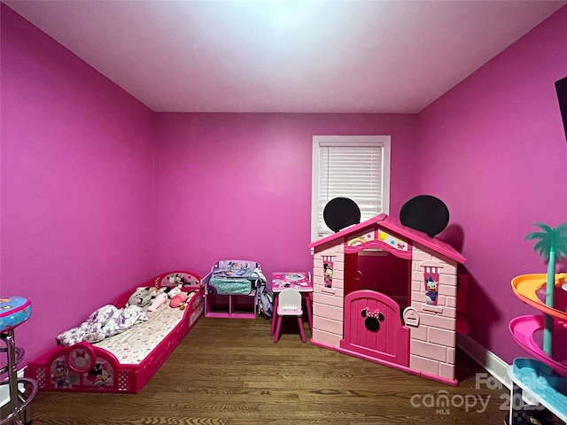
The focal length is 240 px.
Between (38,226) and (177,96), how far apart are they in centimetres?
170

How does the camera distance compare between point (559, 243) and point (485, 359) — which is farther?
point (485, 359)

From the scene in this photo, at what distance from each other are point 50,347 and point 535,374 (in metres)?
3.05

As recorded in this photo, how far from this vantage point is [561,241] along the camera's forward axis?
1.14 meters

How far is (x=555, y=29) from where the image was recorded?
1.40 meters

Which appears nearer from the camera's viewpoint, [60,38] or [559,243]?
[559,243]

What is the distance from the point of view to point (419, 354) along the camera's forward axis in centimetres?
180

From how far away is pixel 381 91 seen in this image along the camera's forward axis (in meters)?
2.35

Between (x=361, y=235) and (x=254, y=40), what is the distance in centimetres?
168

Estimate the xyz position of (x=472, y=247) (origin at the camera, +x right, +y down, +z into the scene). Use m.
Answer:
(1.62, 0.30, 2.01)

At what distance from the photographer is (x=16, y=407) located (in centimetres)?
123

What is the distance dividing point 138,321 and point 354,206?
2399 millimetres

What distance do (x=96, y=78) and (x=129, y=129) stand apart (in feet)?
1.81

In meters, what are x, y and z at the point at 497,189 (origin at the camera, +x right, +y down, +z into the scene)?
(1.61, -0.18, 1.77)

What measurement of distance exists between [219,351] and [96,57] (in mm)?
2659

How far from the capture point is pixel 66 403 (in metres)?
1.53

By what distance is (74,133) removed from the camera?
1.90 m

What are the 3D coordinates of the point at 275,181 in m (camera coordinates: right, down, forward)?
(-0.11, -0.40, 2.96)

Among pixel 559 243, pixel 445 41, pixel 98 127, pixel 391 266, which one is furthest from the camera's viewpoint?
pixel 391 266

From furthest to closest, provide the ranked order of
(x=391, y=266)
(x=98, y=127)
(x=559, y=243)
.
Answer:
(x=391, y=266) → (x=98, y=127) → (x=559, y=243)

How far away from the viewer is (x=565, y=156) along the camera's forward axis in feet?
4.45

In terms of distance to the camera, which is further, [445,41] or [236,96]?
[236,96]

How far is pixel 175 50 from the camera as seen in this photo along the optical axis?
5.77ft
